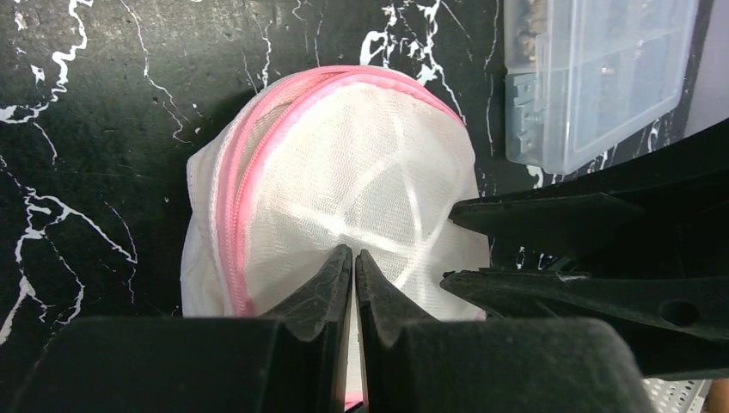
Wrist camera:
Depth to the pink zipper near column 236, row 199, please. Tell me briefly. Looking through the camera, the pink zipper near column 236, row 199 is about 4.7 in away.
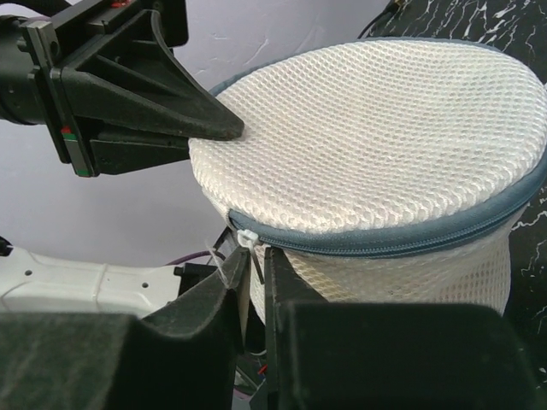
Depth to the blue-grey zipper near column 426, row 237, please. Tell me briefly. Looking through the camera, the blue-grey zipper near column 426, row 237 is about 4.8 in away.
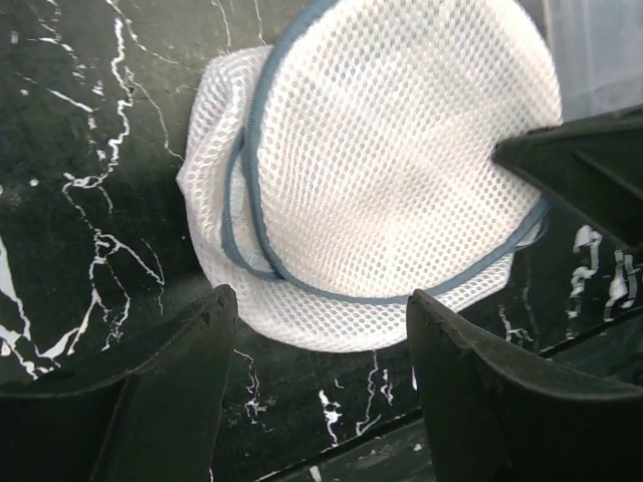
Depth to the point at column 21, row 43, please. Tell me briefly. Looking through the camera, the point at column 21, row 43 is about 7.3 in away.
